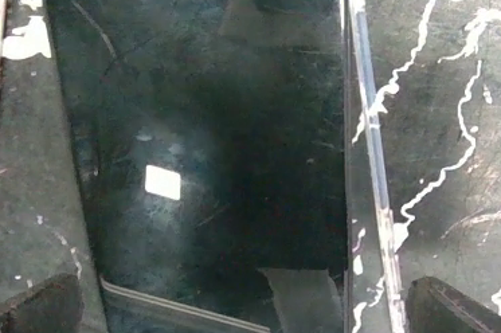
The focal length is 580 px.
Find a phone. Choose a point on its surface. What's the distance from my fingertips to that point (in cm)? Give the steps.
Where the fingertips would meet: at (241, 288), depth ≈ 14.9 cm
Phone: at (198, 26), depth ≈ 14.1 cm
Forward = object depth − fingertip depth = 14.1 − 14.9 = -0.8 cm
Right of the fingertips ≈ -1.0 cm
Down from the fingertips ≈ -6.4 cm
Distance = √(forward² + right² + down²) = √((-0.8)² + (-1.0)² + (-6.4)²) = 6.5 cm
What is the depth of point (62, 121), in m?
0.163
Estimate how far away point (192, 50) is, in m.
0.144
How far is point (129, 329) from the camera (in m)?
0.181
